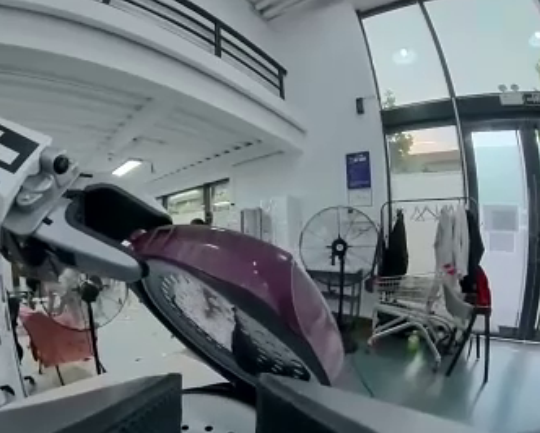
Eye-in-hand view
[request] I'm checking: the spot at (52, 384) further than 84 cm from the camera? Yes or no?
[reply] Yes
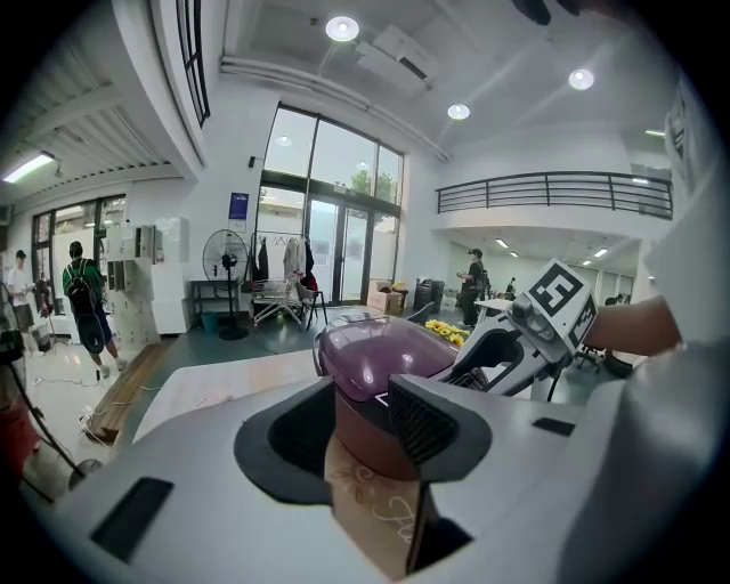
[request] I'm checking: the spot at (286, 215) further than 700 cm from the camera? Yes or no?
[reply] No
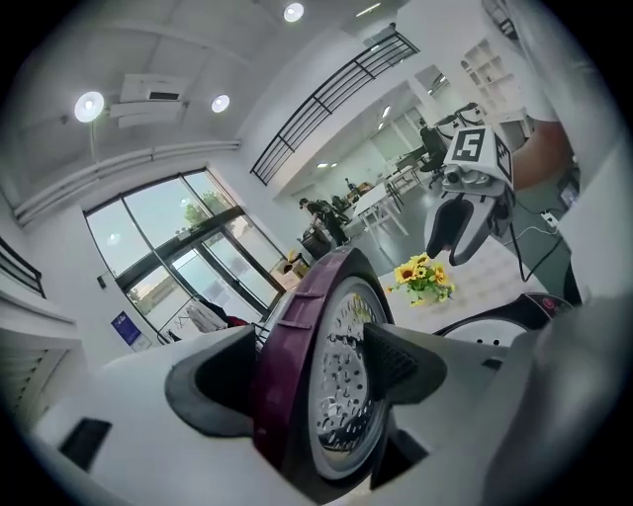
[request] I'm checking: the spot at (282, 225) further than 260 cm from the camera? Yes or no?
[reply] Yes
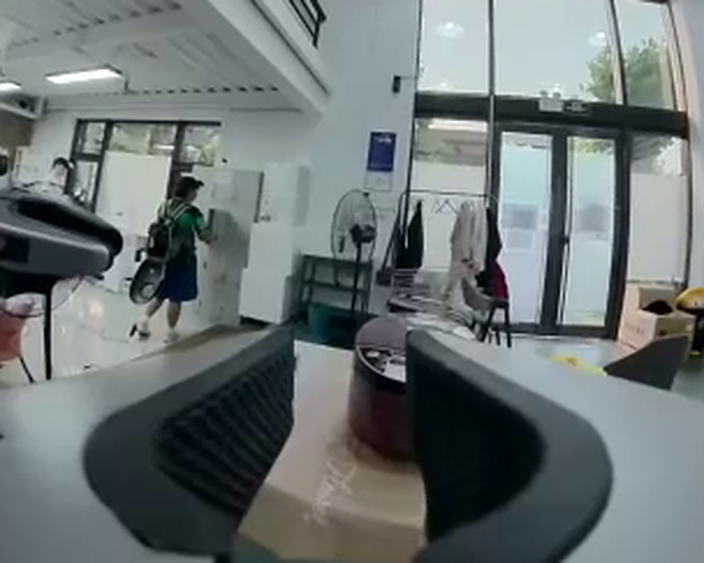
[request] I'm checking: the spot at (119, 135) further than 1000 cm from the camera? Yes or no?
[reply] No
